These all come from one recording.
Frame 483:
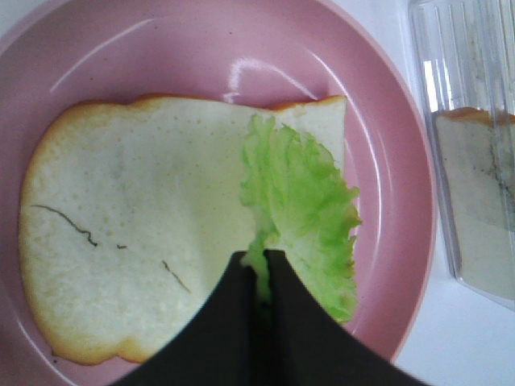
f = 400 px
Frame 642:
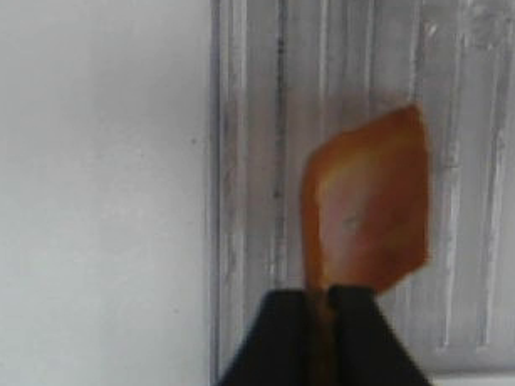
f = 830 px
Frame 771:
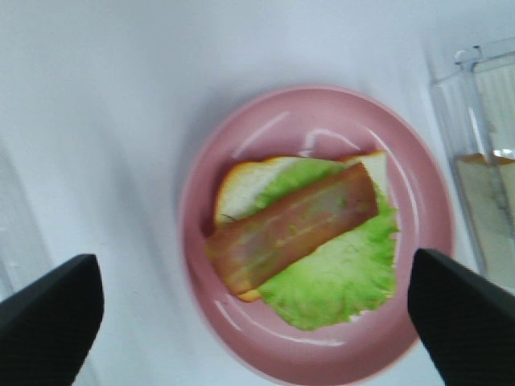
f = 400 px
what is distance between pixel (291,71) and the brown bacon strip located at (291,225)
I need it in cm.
12.0 centimeters

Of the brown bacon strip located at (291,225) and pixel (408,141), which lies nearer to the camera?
The brown bacon strip located at (291,225)

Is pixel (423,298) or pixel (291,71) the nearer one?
Pixel (423,298)

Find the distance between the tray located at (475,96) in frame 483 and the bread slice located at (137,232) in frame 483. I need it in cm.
21.7 centimeters

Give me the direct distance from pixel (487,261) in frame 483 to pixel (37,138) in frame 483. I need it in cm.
23.2 centimeters

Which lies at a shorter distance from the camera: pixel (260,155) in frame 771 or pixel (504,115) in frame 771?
Pixel (260,155) in frame 771

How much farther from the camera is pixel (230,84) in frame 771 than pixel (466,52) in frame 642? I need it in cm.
9.1 centimeters

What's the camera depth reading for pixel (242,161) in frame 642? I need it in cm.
20.4 centimeters

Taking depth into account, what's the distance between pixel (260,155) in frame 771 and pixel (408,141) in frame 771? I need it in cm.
11.2 centimeters

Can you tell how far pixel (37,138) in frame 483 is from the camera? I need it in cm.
14.2 centimeters

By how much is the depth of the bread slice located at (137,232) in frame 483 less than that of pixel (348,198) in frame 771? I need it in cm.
12.7 centimeters

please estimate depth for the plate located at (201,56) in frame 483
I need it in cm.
16.7 centimeters

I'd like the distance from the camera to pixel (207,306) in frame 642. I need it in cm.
21.6 centimeters

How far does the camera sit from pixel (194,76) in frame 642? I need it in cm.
19.7 centimeters

